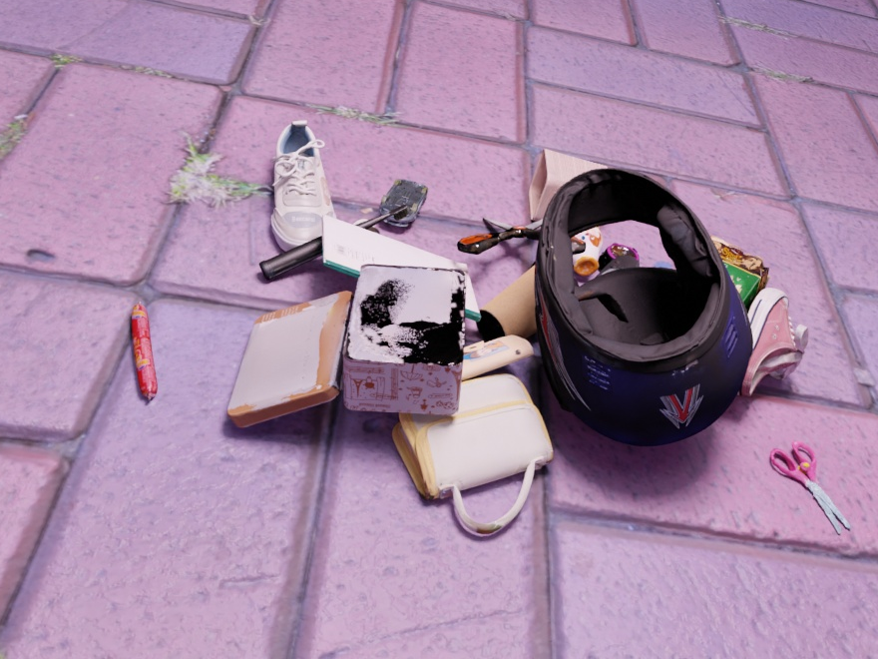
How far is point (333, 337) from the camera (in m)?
0.983
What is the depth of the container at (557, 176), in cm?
143.5
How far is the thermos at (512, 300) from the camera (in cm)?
121.5
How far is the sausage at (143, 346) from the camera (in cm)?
105.1
